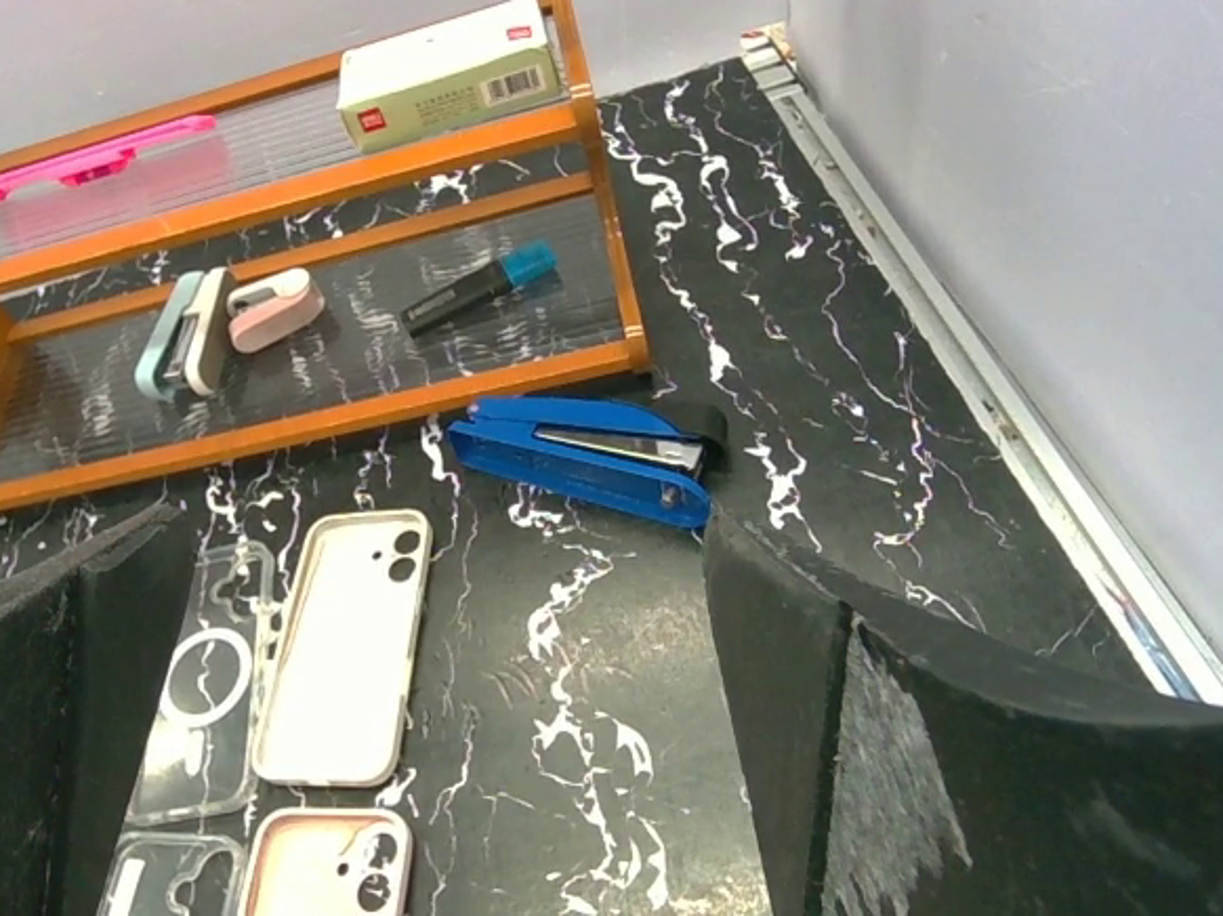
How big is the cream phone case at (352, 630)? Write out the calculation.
True size ≈ 15.5 cm
Endpoints: (317, 785), (380, 510)
Size in the image = √((380 − 317)² + (785 − 510)²) = 282 px
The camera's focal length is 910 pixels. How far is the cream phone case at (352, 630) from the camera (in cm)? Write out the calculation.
Depth = focal length × true size ÷ size in the image = 910 × 15.5 ÷ 282 = 50.0 cm
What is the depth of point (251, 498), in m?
0.570
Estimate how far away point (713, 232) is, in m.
0.607
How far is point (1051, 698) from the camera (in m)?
0.069
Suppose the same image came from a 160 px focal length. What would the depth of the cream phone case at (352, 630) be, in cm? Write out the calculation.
Depth = focal length × true size ÷ size in the image = 160 × 15.5 ÷ 282 = 8.8 cm
